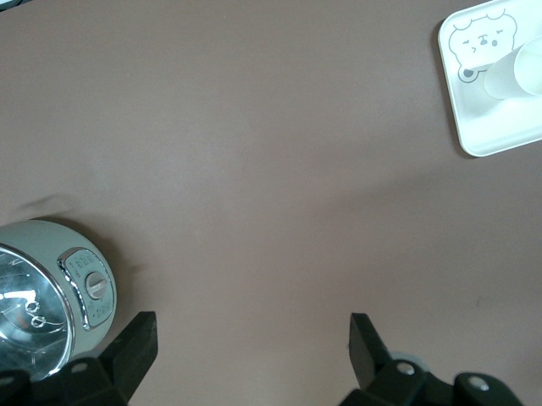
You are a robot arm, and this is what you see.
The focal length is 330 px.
Seen from the camera, the tray at (487, 127) lies at a depth of 0.516 metres.
Seen from the camera, pixel (462, 222) lies at a depth of 0.541 metres.
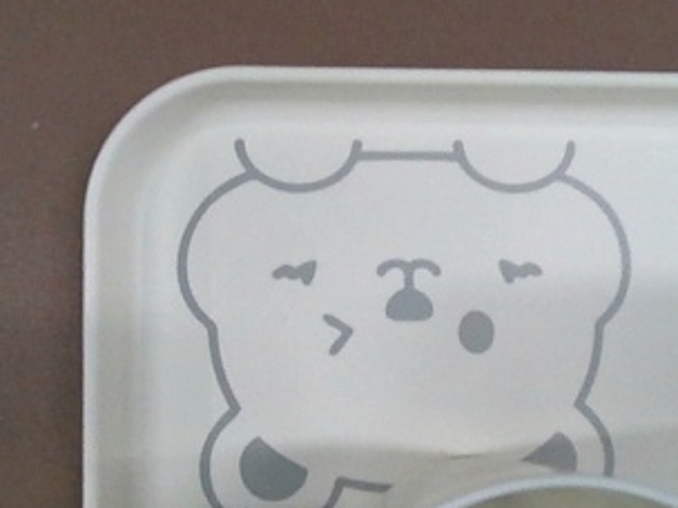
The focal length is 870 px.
Seen from the camera, pixel (320, 480) lies at a depth of 0.194 metres.
Seen from the camera, pixel (447, 14) lies at a depth of 0.207 metres.
